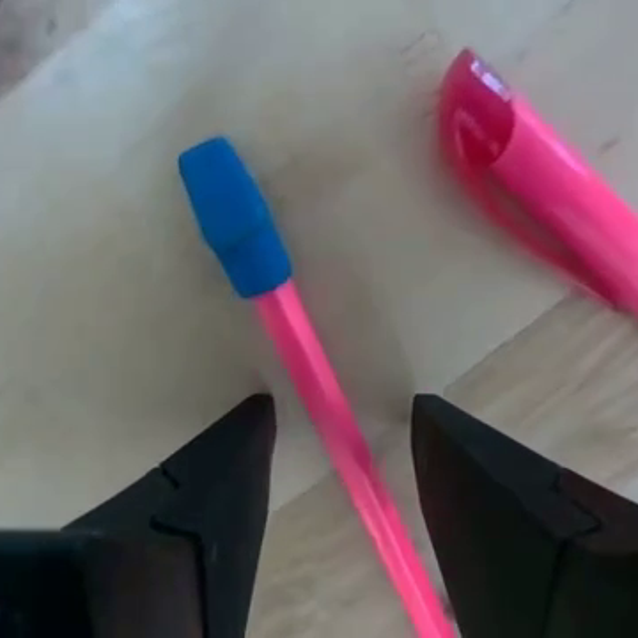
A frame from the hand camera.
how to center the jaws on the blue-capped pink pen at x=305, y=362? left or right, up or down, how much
0.01 meters to the left, 0.02 meters up
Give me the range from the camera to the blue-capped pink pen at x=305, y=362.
~0.09 meters
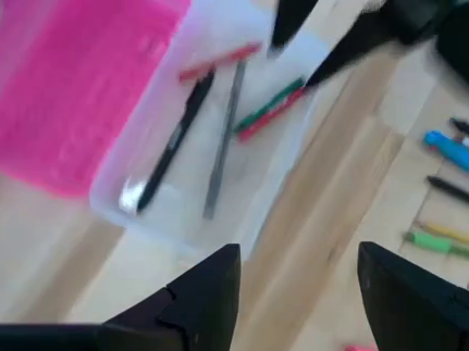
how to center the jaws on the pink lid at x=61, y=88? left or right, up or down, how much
0.19 meters to the left, 0.04 meters up
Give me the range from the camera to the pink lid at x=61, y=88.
~0.31 meters
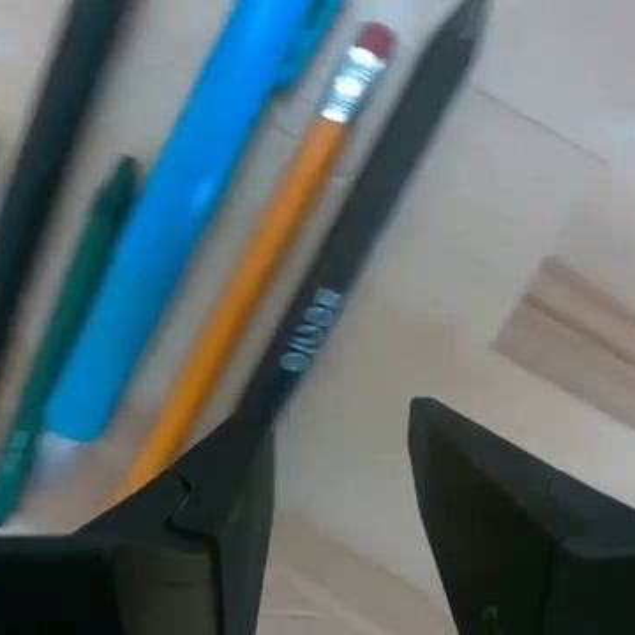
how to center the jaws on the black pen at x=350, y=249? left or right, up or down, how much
0.00 meters to the right, 0.03 meters up
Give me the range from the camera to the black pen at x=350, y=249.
~0.11 meters
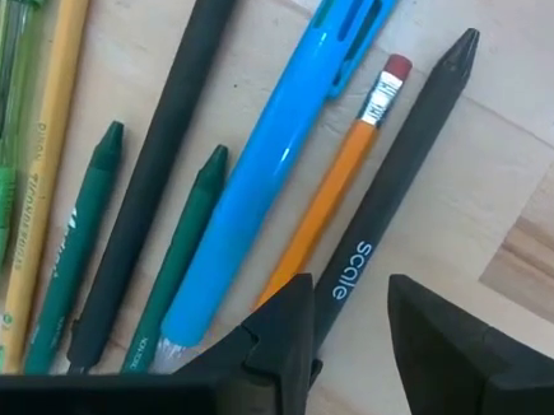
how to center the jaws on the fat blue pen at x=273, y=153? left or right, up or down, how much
0.02 meters to the left, 0.03 meters up
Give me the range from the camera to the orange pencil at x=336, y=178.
~0.12 meters
